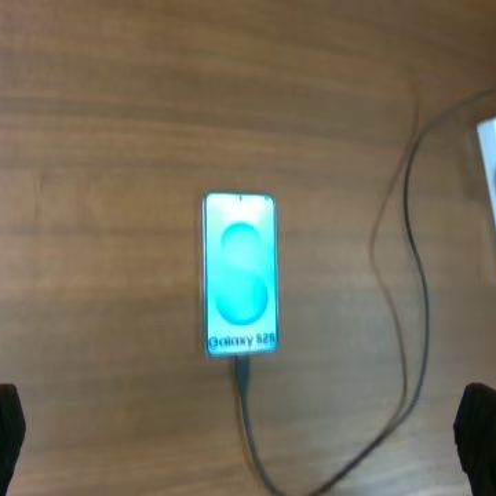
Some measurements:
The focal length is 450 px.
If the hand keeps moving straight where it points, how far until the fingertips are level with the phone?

Around 29.1 cm to go.

